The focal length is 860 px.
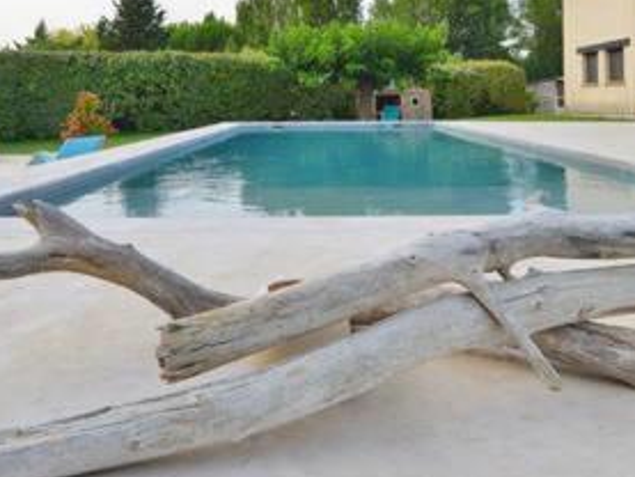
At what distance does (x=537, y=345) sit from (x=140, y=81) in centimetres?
2000

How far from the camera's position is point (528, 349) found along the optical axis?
235cm

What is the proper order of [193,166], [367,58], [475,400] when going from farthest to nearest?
[367,58]
[193,166]
[475,400]

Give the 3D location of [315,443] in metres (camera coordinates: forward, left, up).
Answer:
(2.22, 0.01, -0.51)

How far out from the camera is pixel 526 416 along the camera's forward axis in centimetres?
240

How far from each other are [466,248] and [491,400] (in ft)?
1.51

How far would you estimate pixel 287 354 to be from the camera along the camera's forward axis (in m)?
2.89

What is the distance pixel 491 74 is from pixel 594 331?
25299mm

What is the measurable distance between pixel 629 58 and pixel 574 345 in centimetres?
2318

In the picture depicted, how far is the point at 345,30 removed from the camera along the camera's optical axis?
77.7ft

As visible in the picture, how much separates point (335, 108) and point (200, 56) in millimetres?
4588

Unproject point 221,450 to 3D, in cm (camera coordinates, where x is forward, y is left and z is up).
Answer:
(218, 24, -52)

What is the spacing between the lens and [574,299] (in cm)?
249

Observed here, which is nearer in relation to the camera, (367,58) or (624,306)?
(624,306)

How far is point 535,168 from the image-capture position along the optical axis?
11634 mm

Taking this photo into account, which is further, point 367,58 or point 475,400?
point 367,58

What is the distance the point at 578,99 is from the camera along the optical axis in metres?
27.5

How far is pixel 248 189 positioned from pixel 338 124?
11.7m

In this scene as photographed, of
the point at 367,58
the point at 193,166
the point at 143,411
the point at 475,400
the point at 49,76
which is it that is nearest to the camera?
the point at 143,411

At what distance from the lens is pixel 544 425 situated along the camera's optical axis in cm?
233

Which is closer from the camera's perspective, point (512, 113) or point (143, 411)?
point (143, 411)

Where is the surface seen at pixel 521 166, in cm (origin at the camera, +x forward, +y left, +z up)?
(1200, -284, 101)

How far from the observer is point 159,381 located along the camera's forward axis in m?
2.74
